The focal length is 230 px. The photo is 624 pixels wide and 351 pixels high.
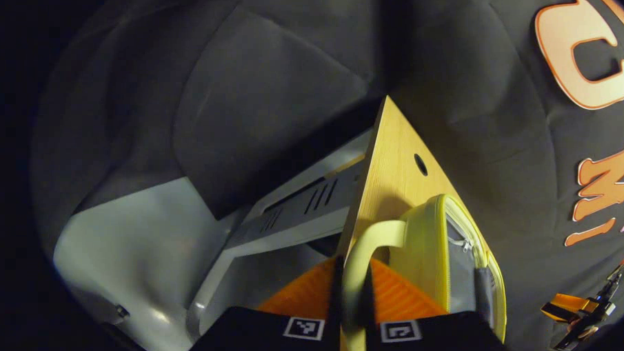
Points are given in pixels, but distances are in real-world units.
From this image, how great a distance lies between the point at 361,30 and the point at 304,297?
49.2 cm

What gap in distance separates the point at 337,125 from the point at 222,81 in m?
0.32

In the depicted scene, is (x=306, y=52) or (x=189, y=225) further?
(x=189, y=225)

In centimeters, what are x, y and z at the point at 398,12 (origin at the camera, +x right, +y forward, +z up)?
(14.9, 29.9, 37.2)

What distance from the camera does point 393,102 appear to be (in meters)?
0.51

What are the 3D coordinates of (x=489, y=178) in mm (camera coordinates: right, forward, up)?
(511, 492, -14)

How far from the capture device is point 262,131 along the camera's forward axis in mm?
559

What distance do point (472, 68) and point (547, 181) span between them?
41.6 centimetres

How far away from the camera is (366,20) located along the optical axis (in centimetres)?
33.4

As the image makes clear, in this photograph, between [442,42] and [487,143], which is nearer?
[442,42]

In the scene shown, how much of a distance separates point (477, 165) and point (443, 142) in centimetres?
13.2

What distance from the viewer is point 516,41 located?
209 mm

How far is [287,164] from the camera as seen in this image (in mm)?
671

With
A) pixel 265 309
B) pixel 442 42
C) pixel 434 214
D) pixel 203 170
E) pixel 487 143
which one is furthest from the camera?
pixel 203 170

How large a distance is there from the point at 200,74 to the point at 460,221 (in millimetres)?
586

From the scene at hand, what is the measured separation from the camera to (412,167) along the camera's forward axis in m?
0.39

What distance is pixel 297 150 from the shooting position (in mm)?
628

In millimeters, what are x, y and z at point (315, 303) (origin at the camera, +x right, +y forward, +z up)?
(-2, 85, -66)

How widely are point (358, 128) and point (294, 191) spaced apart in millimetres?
283

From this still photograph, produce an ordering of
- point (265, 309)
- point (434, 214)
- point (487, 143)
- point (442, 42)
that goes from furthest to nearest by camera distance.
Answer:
point (487, 143), point (442, 42), point (434, 214), point (265, 309)

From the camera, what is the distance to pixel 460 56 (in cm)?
31.6

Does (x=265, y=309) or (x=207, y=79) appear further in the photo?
(x=207, y=79)

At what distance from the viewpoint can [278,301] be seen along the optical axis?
0.09 meters
